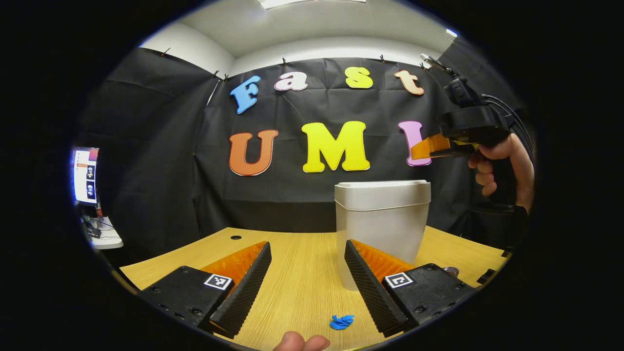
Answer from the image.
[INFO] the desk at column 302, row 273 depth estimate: 363mm
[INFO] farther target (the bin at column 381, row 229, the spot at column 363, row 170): the spot at column 363, row 170
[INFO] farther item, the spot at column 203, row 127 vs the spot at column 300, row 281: the spot at column 203, row 127
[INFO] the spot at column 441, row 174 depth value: 635mm
